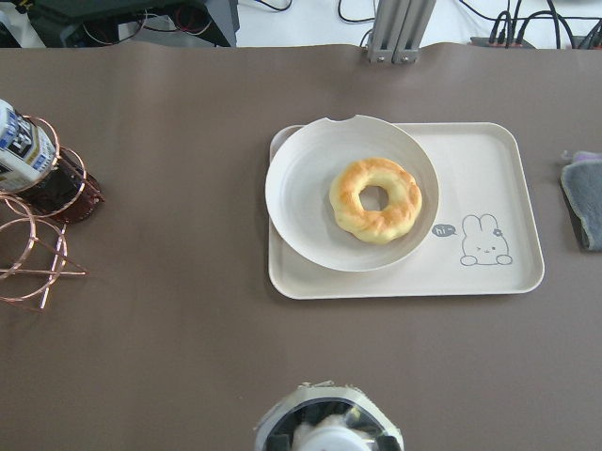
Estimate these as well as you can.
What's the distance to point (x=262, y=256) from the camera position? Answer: 496 mm
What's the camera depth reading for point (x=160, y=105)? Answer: 567 mm
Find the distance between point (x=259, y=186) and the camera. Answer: 528 mm
